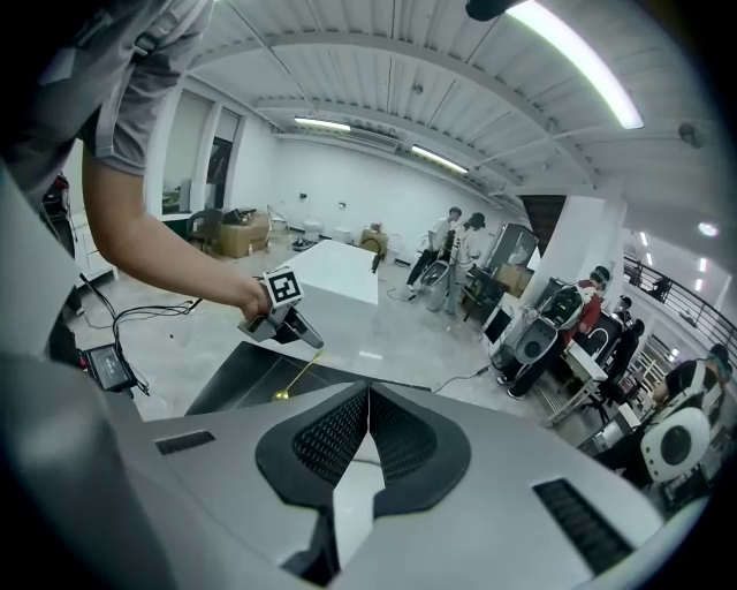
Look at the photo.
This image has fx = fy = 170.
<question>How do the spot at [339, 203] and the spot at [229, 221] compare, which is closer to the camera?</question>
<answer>The spot at [229, 221]</answer>
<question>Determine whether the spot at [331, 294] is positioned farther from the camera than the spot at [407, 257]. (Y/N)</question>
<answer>N</answer>
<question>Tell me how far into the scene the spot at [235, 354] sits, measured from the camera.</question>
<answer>0.33 m</answer>
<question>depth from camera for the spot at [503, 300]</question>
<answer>2.03 m</answer>
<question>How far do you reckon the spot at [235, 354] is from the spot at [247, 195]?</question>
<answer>4.76 m</answer>
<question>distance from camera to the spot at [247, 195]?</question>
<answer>3.33 m</answer>
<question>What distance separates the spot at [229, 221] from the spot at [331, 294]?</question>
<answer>2.49 m</answer>
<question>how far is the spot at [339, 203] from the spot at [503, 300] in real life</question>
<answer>4.23 m</answer>
